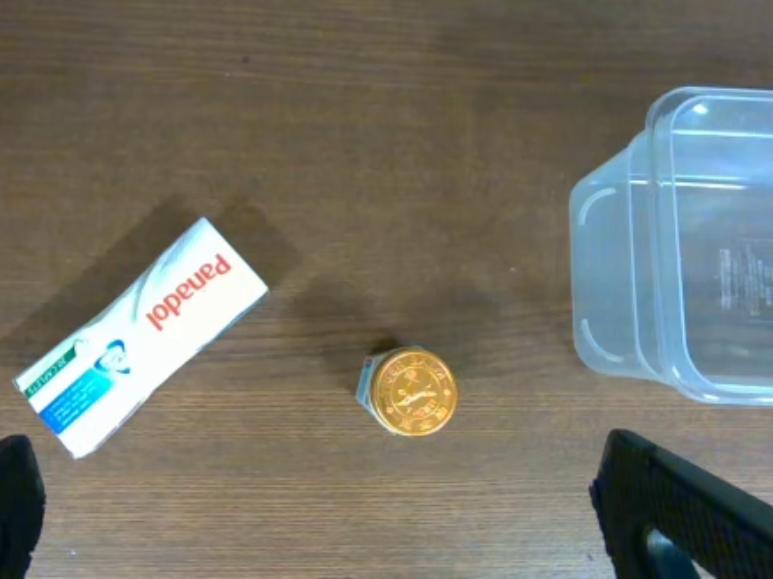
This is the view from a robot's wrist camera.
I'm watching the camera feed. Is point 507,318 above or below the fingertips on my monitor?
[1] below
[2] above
[2] above
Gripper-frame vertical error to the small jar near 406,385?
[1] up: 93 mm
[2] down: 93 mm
[2] down: 93 mm
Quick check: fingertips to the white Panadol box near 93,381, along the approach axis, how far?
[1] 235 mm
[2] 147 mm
[2] 147 mm
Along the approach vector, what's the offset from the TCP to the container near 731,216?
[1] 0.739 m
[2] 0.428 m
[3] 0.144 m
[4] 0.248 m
[4] 0.248 m
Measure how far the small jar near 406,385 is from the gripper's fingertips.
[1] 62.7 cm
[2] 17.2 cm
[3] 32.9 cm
[2] 17.2 cm
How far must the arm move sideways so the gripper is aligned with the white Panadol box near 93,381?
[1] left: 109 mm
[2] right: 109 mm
[1] left: 109 mm
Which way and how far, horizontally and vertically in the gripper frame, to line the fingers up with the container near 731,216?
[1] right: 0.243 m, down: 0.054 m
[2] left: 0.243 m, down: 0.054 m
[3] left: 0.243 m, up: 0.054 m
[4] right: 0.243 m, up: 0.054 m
[1] right: 0.243 m, down: 0.054 m
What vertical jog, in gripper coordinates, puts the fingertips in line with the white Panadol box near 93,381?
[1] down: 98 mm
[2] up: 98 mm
[1] down: 98 mm
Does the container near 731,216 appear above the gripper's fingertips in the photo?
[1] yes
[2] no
[1] yes
